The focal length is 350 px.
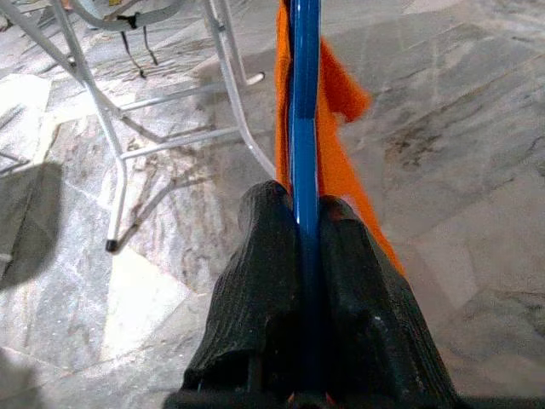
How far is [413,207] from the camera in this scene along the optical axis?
0.873m

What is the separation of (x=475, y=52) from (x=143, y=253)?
1.273 metres

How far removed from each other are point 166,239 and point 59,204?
39.3cm

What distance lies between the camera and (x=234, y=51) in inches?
36.11

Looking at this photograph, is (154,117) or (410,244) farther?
(154,117)

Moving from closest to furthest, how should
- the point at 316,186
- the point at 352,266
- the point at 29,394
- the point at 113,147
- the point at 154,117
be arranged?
the point at 352,266 → the point at 316,186 → the point at 29,394 → the point at 113,147 → the point at 154,117

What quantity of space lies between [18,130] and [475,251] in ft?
5.075

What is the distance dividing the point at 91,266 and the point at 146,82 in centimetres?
80.2

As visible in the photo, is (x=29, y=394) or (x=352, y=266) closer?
(x=352, y=266)

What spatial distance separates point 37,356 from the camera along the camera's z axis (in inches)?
30.56

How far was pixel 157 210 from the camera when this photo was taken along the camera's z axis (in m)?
0.969

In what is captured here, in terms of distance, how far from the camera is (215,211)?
93.8 cm

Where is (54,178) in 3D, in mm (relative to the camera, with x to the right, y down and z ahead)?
(-699, -69, 1101)

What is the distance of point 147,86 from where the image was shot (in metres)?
1.349

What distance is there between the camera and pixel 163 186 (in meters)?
1.019

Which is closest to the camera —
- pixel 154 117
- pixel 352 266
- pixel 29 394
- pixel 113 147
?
pixel 352 266

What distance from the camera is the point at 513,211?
0.834 m

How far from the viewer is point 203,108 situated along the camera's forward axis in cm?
120.9

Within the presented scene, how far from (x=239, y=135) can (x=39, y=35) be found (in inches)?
22.06

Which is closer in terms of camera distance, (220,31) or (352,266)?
(352,266)

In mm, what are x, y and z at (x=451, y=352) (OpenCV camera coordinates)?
(350, 298, 670)

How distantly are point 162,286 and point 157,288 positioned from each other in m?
0.011

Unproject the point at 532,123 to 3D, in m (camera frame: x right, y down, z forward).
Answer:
(0.742, -0.216, 0.979)
